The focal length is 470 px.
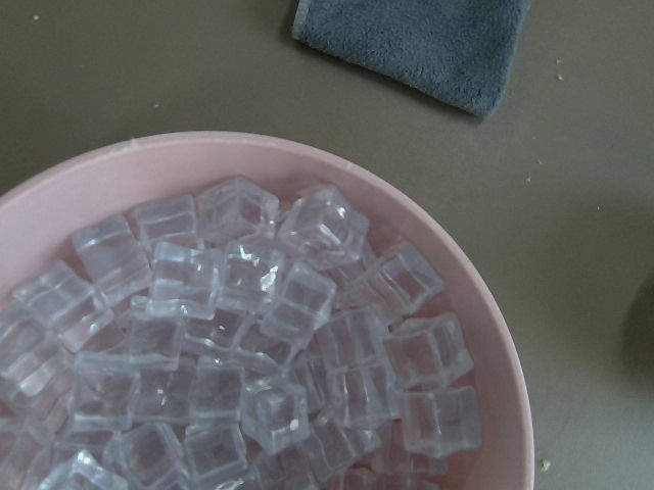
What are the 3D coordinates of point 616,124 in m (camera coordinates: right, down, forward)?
(0.177, -0.073, 0.289)

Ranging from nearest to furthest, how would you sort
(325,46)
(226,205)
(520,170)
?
(226,205) → (325,46) → (520,170)

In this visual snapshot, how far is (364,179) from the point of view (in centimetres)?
16.2

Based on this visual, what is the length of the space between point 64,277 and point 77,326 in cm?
1.9

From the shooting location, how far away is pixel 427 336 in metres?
0.193

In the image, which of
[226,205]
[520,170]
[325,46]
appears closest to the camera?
[226,205]

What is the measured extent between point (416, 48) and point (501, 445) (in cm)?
20.1

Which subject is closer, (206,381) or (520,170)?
(206,381)

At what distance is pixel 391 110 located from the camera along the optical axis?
0.266m

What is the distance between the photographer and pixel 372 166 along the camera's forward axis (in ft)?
0.855

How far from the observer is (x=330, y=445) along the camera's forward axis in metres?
0.191

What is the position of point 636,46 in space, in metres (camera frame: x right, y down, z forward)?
(0.195, -0.125, 0.298)

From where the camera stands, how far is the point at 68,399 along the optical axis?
0.574ft

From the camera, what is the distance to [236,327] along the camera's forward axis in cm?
18.9

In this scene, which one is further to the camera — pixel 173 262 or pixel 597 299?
pixel 597 299

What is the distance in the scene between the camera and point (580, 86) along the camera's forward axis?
0.288 m

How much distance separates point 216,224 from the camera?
0.177m

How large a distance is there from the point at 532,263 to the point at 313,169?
168 millimetres

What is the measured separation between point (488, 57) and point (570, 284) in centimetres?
13.7

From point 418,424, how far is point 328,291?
0.066 meters

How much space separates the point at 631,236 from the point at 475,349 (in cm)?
15.8

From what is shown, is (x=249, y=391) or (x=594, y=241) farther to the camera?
(x=594, y=241)

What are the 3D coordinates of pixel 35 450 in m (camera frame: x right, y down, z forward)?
(-0.105, 0.074, 0.168)
